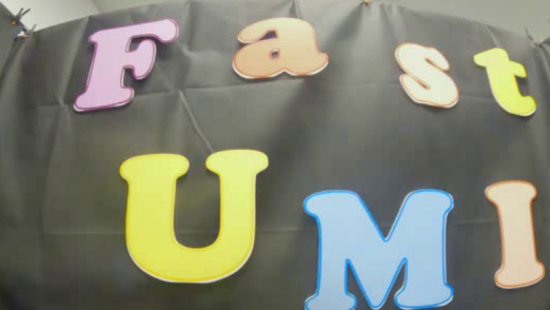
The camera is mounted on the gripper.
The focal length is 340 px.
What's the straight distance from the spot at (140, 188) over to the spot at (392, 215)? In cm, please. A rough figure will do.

60 cm

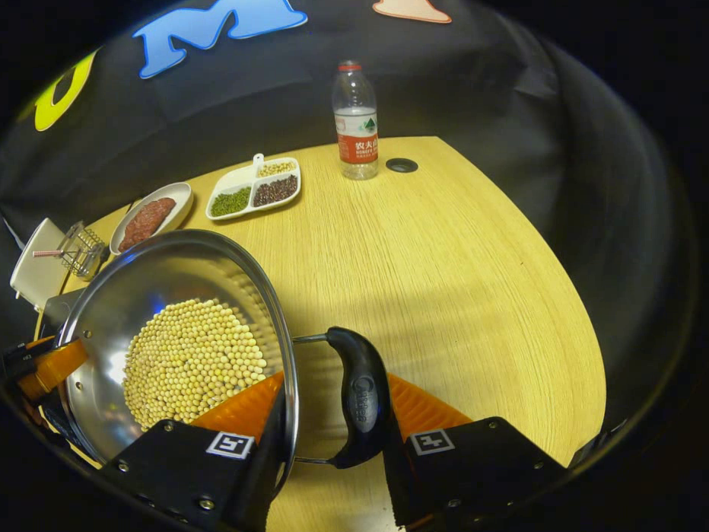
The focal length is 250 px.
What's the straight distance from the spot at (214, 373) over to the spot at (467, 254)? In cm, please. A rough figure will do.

29 cm

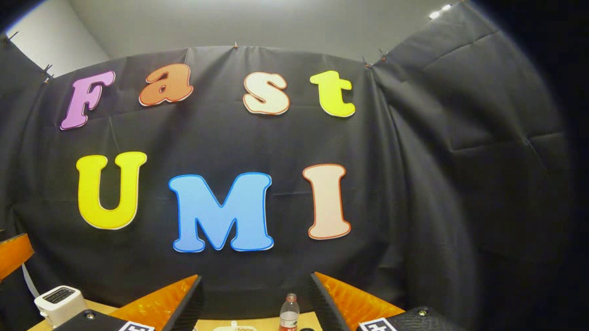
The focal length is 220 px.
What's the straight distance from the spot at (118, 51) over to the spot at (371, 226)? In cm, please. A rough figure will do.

266 cm

